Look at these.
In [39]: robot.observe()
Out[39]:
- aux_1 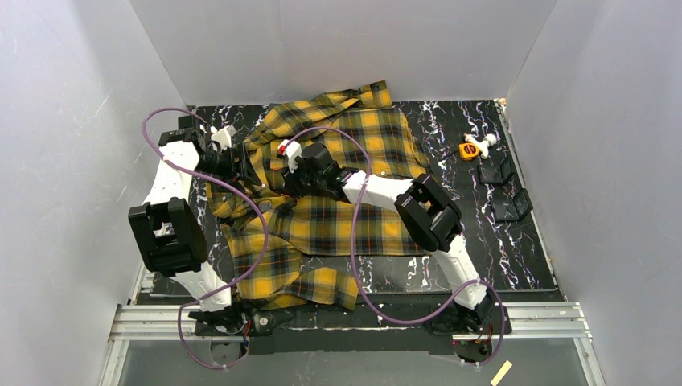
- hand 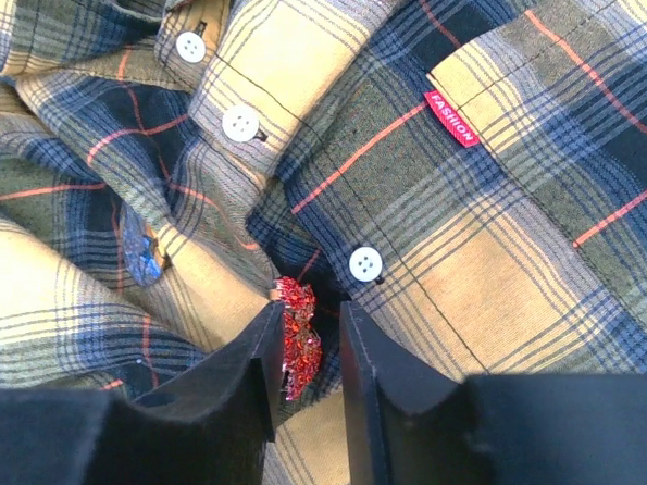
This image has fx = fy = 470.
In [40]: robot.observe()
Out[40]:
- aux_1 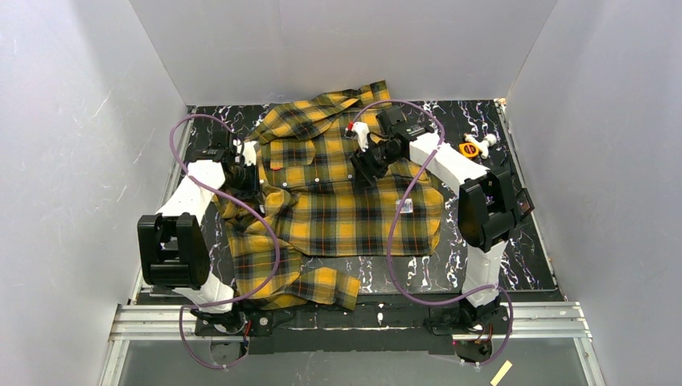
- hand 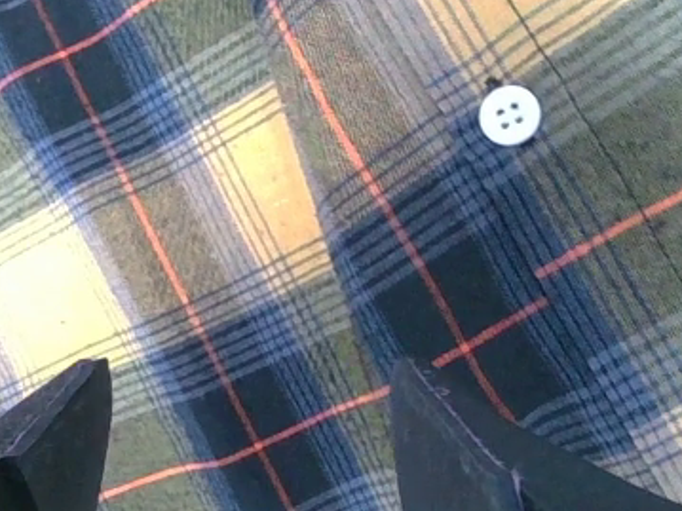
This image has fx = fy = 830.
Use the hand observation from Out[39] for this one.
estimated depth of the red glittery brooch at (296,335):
18cm
